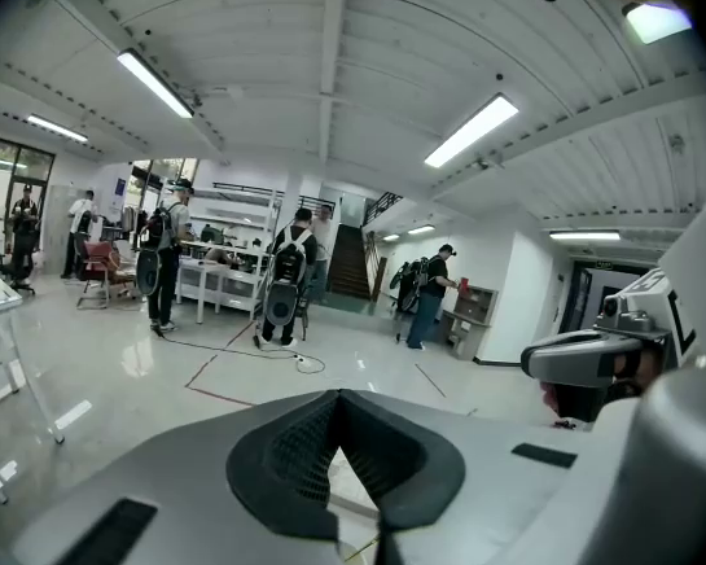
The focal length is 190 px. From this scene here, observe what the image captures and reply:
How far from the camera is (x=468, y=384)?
221.6cm

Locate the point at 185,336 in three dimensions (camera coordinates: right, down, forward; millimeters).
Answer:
(-1846, 579, 1664)

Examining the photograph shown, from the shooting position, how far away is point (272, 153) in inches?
115.60

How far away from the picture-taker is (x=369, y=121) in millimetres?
2042

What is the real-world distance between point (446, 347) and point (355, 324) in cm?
188.1

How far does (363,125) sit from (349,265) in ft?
10.967

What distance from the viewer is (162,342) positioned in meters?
1.385

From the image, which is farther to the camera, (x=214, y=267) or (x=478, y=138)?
(x=214, y=267)

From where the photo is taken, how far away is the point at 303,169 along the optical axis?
3.081 metres

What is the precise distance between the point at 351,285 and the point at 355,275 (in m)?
0.292

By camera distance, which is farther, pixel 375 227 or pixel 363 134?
pixel 375 227

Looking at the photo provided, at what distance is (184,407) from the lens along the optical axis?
861mm

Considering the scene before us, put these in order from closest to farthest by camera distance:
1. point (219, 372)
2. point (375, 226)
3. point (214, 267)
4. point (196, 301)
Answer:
1. point (219, 372)
2. point (214, 267)
3. point (196, 301)
4. point (375, 226)

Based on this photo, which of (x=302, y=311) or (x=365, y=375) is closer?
(x=365, y=375)

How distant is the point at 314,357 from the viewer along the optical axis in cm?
210.8

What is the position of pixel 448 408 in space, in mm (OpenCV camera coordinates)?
(987, 1244, 1641)

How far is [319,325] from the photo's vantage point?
322.0 cm

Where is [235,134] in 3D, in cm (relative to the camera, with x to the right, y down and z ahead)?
(-186.3, -249.4, 245.2)

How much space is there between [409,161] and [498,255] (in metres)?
2.223

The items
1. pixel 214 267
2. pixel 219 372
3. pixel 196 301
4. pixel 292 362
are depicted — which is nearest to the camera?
pixel 219 372

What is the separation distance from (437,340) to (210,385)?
404.8cm

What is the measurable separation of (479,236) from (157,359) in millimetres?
5170

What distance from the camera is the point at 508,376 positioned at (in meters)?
2.668
